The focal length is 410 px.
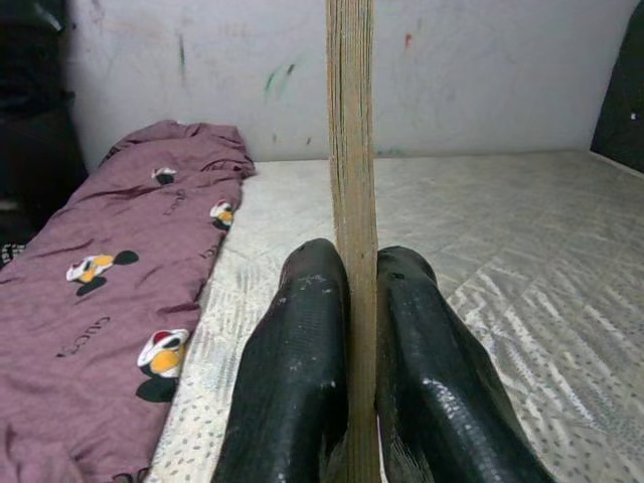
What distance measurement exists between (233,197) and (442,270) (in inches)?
23.02

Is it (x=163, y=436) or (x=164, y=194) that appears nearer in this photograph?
(x=163, y=436)

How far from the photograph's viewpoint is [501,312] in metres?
0.699

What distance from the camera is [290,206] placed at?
1.099 meters

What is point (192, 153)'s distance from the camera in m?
1.248

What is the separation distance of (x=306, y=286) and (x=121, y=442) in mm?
520

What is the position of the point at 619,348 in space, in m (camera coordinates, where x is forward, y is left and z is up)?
(0.621, -0.449, -0.164)

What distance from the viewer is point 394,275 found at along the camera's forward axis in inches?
3.02

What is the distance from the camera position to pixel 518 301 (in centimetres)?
72.3

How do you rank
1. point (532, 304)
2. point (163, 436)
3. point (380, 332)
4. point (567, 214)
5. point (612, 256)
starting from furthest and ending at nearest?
1. point (567, 214)
2. point (612, 256)
3. point (532, 304)
4. point (163, 436)
5. point (380, 332)

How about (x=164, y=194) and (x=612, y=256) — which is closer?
(x=612, y=256)

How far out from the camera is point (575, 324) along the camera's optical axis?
2.191 ft

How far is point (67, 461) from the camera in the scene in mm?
424

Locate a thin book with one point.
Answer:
(350, 151)

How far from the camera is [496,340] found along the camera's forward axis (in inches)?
25.20

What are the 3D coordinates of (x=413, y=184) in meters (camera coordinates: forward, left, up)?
(1.226, -0.265, 0.168)

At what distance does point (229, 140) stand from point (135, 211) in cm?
43.1

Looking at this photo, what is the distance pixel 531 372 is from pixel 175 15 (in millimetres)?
1316
